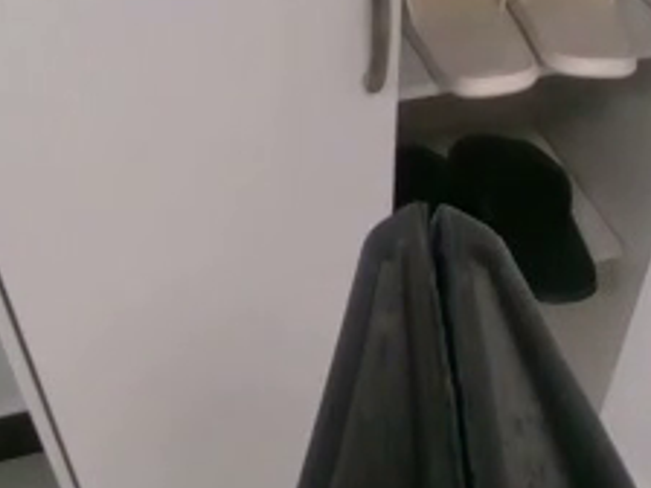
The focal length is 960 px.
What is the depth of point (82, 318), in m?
0.567
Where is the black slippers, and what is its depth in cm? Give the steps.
Pixel: (547, 207)
Edges: (419, 145), (592, 259)
Span in pixels = sqrt((592 - 419)**2 + (259 - 145)**2) = 207 px
Real span ~ 18.3 cm
Depth = focal length * real span / span in pixels = 960 * 18.3 / 207 = 84.9 cm
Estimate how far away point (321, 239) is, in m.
0.583
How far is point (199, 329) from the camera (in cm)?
60.7
